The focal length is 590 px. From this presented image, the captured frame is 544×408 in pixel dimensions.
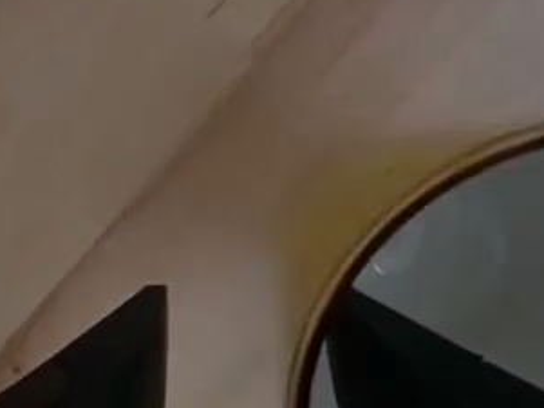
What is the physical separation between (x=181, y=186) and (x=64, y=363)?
0.425ft

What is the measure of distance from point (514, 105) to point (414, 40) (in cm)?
3.9

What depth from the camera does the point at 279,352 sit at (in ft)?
0.691

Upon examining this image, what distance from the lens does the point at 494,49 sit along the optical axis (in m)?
0.197

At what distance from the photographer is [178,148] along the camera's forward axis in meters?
0.196

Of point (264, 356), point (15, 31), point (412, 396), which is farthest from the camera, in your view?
point (264, 356)

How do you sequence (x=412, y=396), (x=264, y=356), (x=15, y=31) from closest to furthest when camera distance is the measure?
(x=412, y=396)
(x=15, y=31)
(x=264, y=356)

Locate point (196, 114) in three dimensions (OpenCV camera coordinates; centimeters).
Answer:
(-2.6, -3.0, 19.4)

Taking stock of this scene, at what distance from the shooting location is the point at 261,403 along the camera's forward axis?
21.4cm

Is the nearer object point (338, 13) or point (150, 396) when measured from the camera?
point (150, 396)

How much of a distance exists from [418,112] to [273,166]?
0.164 feet

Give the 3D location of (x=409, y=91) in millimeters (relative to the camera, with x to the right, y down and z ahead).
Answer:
(44, -37, 198)

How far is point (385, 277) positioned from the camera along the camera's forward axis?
19.4cm

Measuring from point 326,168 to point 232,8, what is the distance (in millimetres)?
61

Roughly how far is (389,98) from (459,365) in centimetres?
13.4

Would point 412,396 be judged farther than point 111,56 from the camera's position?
No

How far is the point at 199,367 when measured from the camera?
210 millimetres

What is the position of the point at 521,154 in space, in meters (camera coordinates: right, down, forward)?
(0.076, -0.015, 0.192)

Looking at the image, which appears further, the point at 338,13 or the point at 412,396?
the point at 338,13

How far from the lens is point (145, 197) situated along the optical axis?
7.78 inches

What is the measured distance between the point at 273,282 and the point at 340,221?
0.031 m

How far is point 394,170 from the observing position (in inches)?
7.93

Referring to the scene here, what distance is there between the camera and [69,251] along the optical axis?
19.9 centimetres
